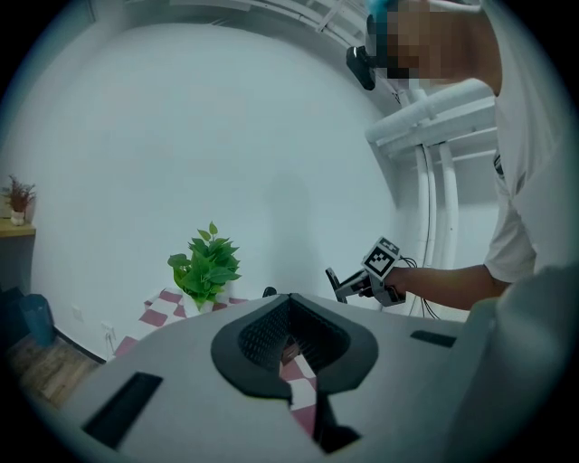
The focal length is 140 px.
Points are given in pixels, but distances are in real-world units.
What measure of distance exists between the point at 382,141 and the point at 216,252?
1397 mm

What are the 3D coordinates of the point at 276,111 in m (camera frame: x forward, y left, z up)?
(0.584, 0.065, 0.623)

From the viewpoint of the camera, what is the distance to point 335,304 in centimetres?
8.7

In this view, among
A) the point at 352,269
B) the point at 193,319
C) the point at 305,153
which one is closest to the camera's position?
the point at 193,319

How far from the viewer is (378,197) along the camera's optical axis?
928 millimetres

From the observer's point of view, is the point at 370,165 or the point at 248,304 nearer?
the point at 248,304

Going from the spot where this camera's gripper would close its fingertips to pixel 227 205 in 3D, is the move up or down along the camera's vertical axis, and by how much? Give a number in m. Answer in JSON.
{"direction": "up", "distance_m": 0.154}

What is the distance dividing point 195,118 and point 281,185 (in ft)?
1.684

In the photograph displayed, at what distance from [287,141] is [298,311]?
73.1cm

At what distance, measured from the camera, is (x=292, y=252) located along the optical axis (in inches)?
25.88

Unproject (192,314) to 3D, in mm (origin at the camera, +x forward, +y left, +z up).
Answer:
(315, 282, -247)

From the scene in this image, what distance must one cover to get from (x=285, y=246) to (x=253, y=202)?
0.818 ft

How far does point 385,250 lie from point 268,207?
0.476 metres

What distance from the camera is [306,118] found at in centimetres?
65.6

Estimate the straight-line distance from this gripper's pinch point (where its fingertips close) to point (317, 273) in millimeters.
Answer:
660

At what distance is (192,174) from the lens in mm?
463

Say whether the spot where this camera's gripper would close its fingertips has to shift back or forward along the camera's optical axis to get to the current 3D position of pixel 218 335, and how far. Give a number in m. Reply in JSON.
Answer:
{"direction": "back", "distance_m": 0.057}

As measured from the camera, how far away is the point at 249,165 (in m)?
0.554

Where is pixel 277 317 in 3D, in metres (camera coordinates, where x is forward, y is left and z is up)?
(0.087, 0.008, -0.062)

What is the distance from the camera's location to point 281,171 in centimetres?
61.5

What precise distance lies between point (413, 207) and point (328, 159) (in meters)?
0.925

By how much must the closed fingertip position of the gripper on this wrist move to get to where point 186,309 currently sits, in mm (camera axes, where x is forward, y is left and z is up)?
(215, 318, -189)

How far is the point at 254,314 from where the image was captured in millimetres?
76

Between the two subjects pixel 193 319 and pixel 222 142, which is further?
pixel 222 142

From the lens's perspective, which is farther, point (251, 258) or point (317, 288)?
point (317, 288)

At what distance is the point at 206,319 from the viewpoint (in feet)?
0.213

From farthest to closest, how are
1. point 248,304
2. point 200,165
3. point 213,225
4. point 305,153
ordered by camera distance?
point 305,153 > point 200,165 > point 213,225 > point 248,304
